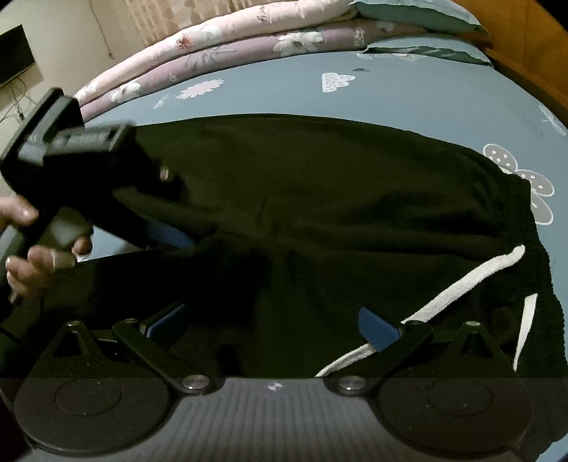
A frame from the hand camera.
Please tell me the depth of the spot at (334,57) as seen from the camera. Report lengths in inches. 23.8 in.
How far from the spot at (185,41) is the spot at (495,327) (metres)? 1.124 m.
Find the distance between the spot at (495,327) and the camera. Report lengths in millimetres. 121 mm.
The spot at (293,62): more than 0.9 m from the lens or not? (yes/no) No.
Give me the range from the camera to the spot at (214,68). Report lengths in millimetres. 776 mm.
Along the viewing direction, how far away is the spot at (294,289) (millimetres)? 178 mm.
